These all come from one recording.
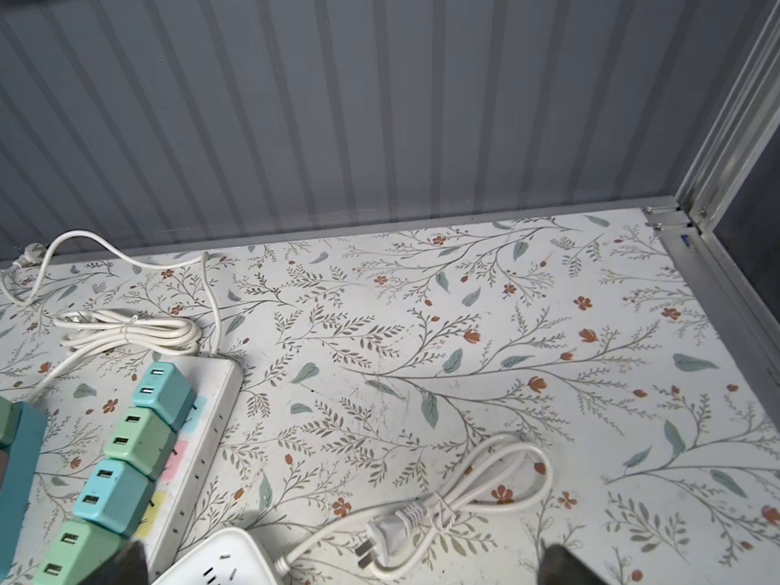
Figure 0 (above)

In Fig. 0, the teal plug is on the left.
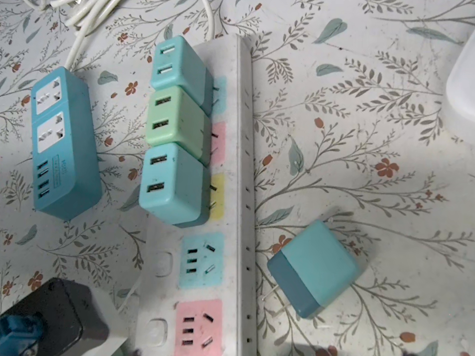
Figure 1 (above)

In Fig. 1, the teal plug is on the right.
